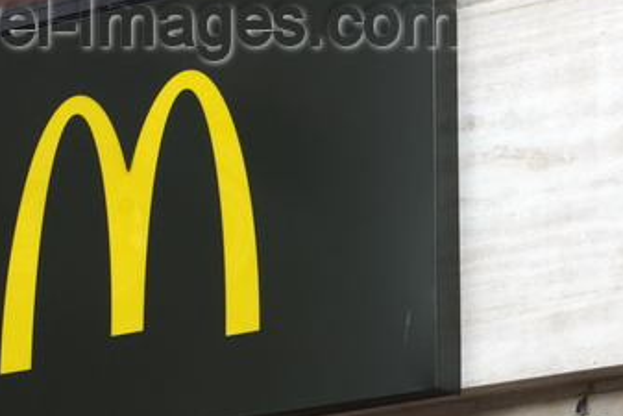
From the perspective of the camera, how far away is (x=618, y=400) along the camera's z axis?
23.8 feet

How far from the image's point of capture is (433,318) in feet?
24.5

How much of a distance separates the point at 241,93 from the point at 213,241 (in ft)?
1.83

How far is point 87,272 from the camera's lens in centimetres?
837

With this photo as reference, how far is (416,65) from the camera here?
775 centimetres

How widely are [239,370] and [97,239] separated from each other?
2.92 feet

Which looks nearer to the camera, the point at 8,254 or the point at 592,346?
the point at 592,346

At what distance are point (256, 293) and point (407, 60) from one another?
976 mm

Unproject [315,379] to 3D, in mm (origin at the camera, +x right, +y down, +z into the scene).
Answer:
(12, 588, 7669)

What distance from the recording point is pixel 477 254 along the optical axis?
762 cm

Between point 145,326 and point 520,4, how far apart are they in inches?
70.1

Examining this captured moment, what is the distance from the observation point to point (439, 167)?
25.0ft

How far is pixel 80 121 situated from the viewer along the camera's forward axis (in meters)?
8.57

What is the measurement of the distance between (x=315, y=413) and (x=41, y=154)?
1659mm

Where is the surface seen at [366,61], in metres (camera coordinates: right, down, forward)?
(0.19, -0.51, 7.87)

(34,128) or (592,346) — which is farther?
(34,128)

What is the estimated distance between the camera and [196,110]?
8284 mm

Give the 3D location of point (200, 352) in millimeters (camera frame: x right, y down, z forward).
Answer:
(-394, 512, 7976)

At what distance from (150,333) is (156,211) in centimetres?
46

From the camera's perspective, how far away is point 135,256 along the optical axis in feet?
27.1
